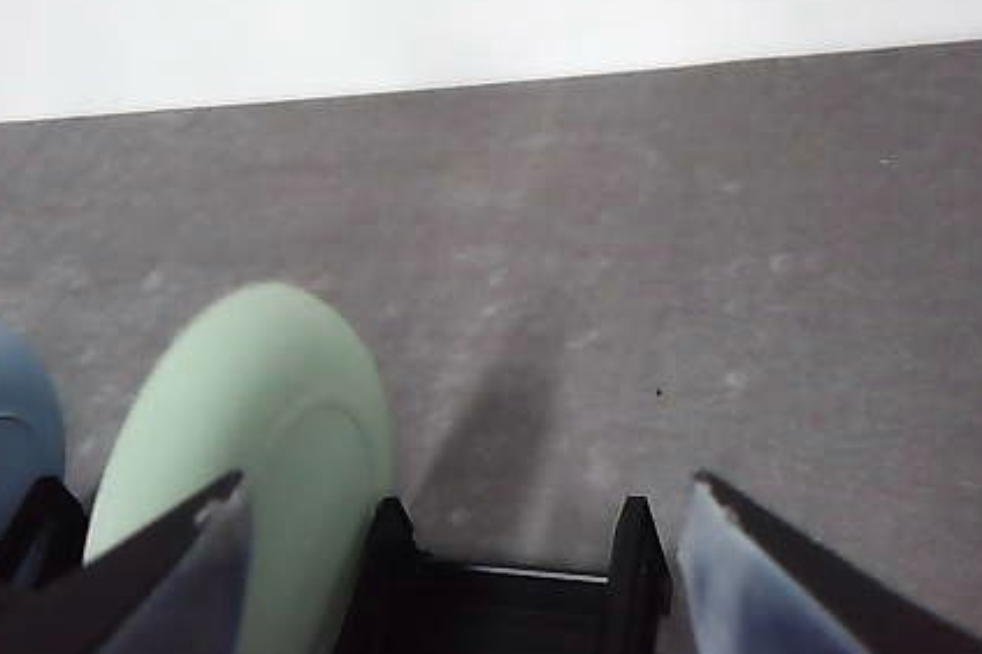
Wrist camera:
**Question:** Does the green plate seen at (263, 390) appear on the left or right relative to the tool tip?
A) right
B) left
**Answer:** B)

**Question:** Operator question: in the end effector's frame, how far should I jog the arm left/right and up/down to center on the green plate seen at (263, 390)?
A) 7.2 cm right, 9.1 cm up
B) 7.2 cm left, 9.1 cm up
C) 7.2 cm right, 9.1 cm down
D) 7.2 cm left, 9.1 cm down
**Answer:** D)

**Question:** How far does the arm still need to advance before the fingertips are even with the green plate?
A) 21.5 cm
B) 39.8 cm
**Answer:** A)

